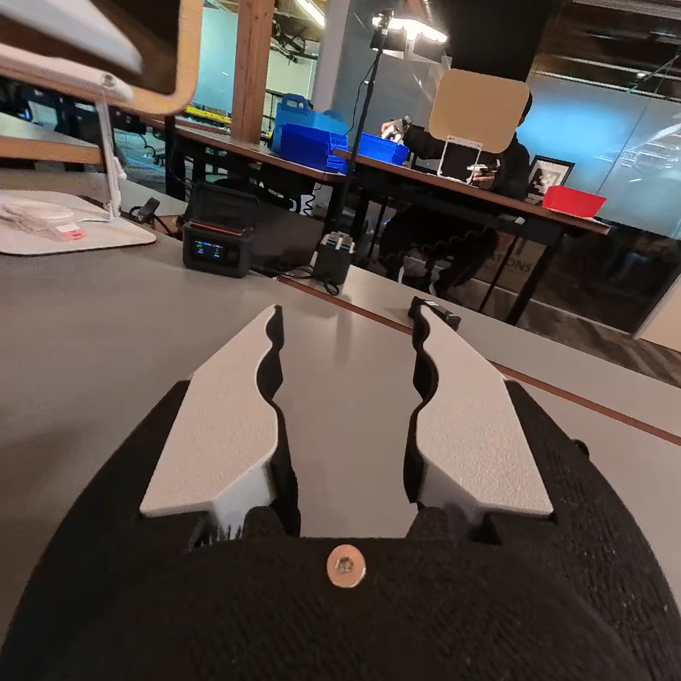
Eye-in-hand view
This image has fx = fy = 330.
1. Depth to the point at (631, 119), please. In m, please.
2.69 m
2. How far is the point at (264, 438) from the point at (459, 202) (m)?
1.66 m
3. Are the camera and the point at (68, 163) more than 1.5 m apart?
no
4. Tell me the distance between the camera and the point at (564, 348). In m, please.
0.47 m
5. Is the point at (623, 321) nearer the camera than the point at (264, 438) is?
no
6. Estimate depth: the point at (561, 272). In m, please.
3.31 m
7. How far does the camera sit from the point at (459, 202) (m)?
1.49 m
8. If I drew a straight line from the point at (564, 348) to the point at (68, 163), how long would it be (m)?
0.99 m
